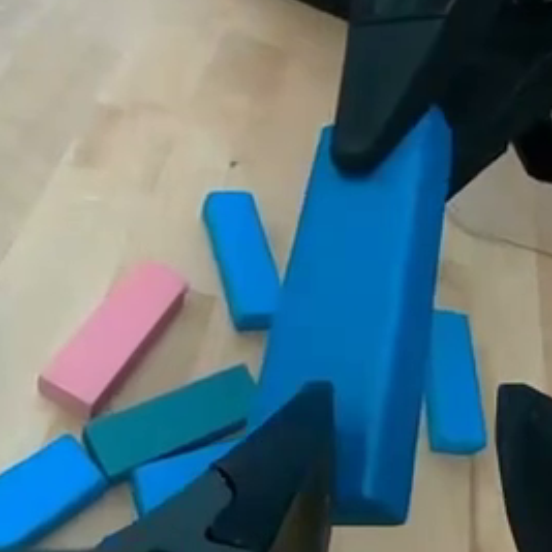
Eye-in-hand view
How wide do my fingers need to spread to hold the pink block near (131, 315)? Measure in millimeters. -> 26 millimeters
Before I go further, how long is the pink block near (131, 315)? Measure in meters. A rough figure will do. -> 0.08 meters
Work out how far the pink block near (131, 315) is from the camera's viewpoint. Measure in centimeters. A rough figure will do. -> 29 centimeters
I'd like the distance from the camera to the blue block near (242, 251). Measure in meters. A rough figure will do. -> 0.33 meters
